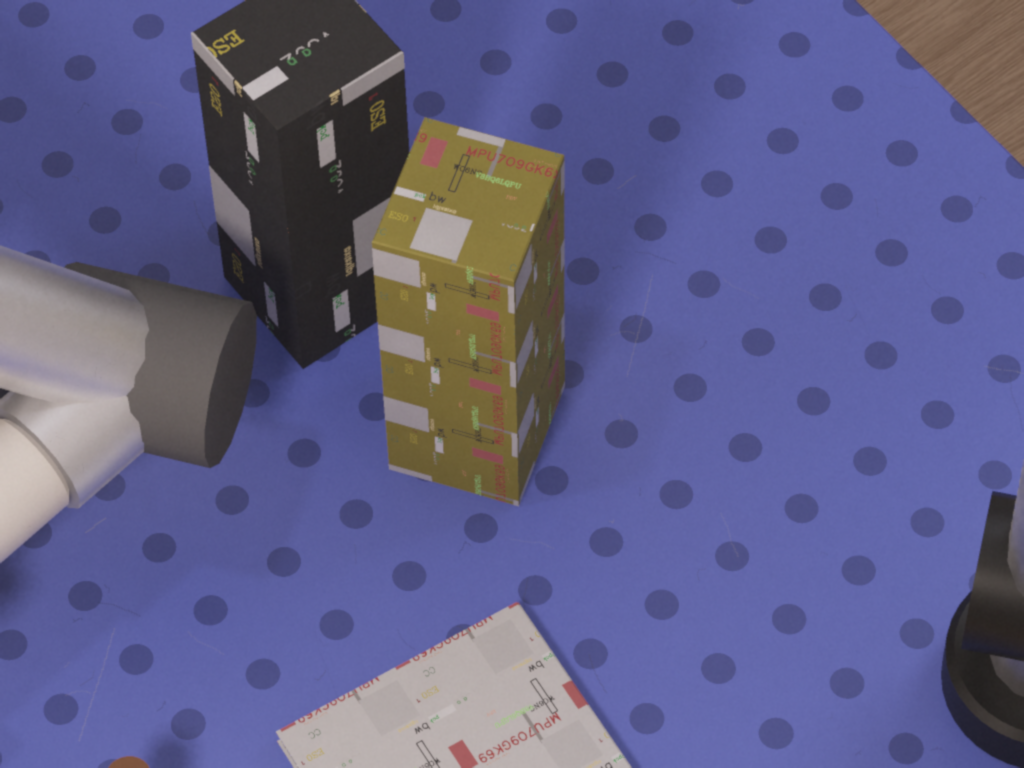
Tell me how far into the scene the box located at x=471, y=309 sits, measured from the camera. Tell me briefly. Roughly 1.89 metres from the viewpoint.
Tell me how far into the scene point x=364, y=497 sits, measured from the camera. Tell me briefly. Roughly 2.04 metres from the viewpoint.
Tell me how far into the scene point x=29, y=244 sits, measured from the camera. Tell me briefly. Roughly 2.12 metres from the viewpoint.
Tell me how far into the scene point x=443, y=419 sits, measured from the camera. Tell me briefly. Roughly 1.98 metres from the viewpoint.
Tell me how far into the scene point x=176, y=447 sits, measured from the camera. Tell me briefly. Roughly 1.90 metres from the viewpoint.
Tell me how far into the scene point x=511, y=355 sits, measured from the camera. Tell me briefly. Roughly 1.91 metres from the viewpoint.
